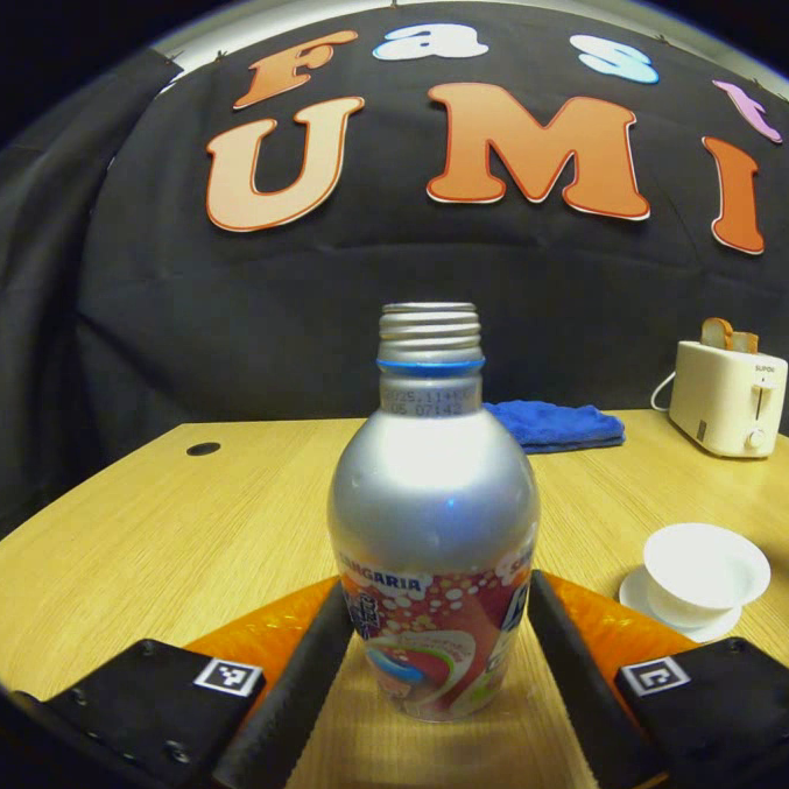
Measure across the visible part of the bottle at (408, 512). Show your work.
True size ~ 6.1 cm
Edges: (328, 512), (539, 512)
Size in the image = 539 - 328 = 211 px
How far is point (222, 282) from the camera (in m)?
0.553
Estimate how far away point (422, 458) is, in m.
0.096
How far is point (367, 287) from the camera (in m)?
0.571
